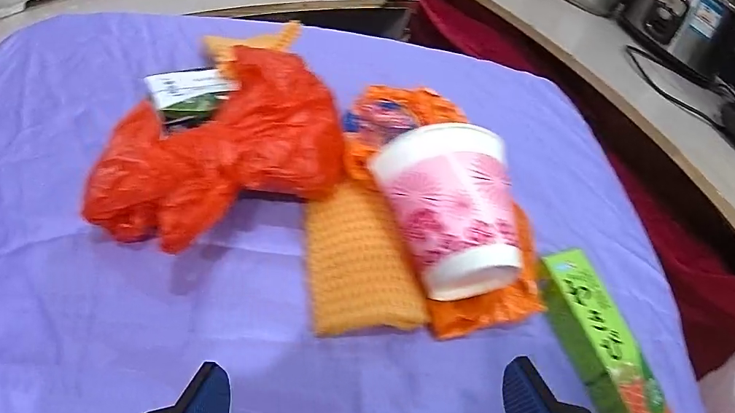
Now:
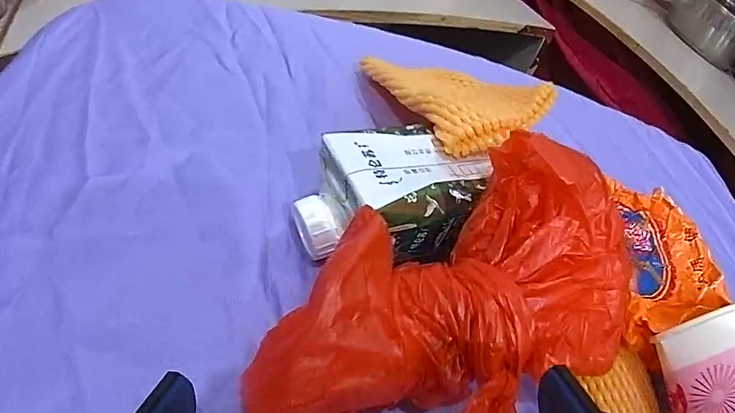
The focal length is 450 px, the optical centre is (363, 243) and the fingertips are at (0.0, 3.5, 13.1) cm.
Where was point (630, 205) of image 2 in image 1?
[388, 98]
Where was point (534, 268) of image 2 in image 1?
[244, 122]
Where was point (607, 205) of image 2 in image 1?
[298, 78]
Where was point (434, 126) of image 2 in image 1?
[218, 63]
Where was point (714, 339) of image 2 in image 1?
[404, 153]
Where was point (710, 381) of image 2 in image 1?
[405, 185]
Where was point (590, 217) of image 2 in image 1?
[281, 86]
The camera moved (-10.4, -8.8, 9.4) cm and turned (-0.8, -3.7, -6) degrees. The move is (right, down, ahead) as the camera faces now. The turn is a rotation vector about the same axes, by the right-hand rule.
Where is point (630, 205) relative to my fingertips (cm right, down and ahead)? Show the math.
In image 1: (388, 98)
Lens distortion: too large to triangulate
Estimated depth ≈ 23.1 cm
Right of the camera ≈ 15.7 cm
Down from the camera ≈ -2.2 cm
From the fingertips = (right, down, depth) - fingertips = (15.7, -2.2, 23.1) - (0.0, 3.5, 13.1) = (15.7, -5.7, 10.0) cm
Would closing now pinch that exact spot? no
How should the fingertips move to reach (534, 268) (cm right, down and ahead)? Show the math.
In image 1: (244, 122)
Lens distortion: too large to triangulate
Estimated depth ≈ 14.6 cm
Right of the camera ≈ 5.9 cm
Down from the camera ≈ 0.9 cm
From the fingertips = (right, down, depth) - fingertips = (5.9, 0.9, 14.6) - (0.0, 3.5, 13.1) = (5.9, -2.6, 1.5) cm
Would closing now pinch that exact spot? no
